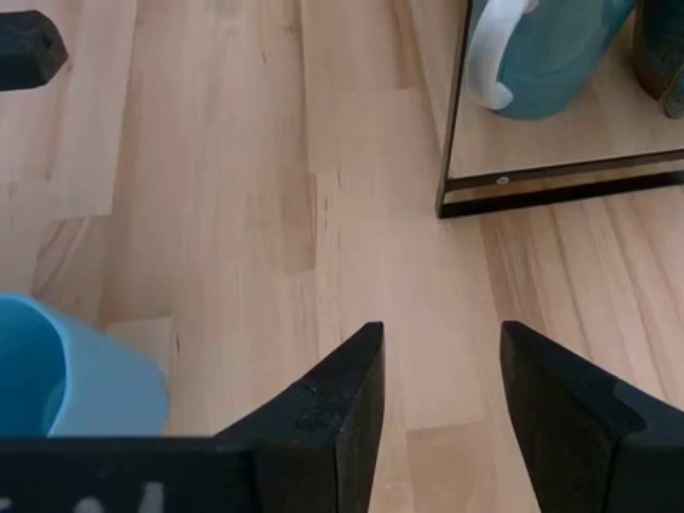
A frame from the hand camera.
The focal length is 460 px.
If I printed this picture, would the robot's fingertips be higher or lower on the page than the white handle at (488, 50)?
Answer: The robot's fingertips are lower in the picture.
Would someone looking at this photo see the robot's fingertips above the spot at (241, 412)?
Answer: Yes.
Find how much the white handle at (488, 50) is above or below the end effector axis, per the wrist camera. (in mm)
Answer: According to the wrist camera, the white handle at (488, 50) sits relative to the claw's center line at 71mm up.
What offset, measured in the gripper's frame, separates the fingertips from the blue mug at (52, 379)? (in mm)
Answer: The displacement from the fingertips to the blue mug at (52, 379) in the end-effector frame is 214mm to the left, 100mm down and 125mm forward.
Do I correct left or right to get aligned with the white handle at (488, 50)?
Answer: Measured against the claw, the white handle at (488, 50) lies right.
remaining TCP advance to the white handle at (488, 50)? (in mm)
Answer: Only counting the approach direction, the white handle at (488, 50) is forward of the fingertip plane by 123mm.
